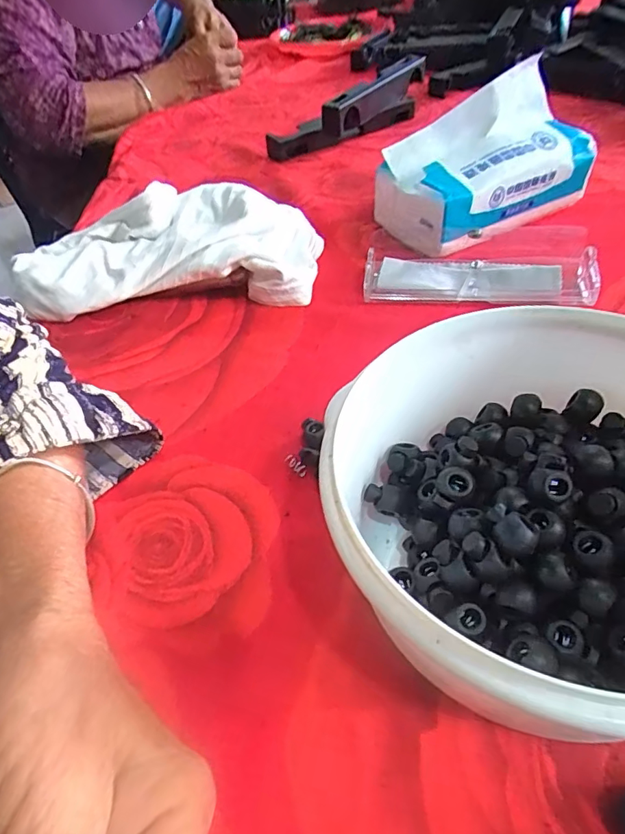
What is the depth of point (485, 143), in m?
0.360
